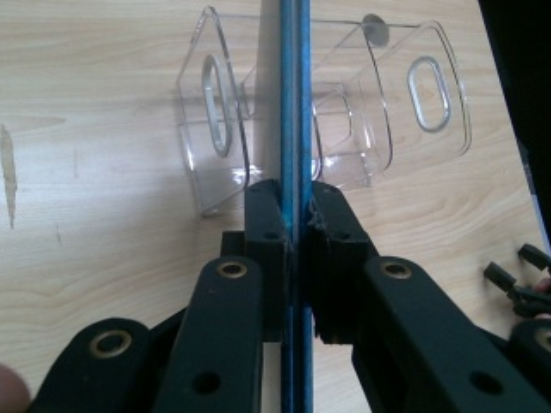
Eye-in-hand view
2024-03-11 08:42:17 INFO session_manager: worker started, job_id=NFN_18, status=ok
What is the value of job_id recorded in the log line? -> NFN_18
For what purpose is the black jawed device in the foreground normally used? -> It is normally used to grasp and hold objects.
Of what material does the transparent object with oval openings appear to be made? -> Clear plastic
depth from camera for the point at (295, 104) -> ~106 mm.
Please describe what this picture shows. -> The picture shows a black gripper holding a thin blue-edged object upright above a light wood-grain surface, with a transparent rack that has oval openings behind it.
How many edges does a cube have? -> Twelve edges
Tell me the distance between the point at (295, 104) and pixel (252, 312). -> ~64 mm.
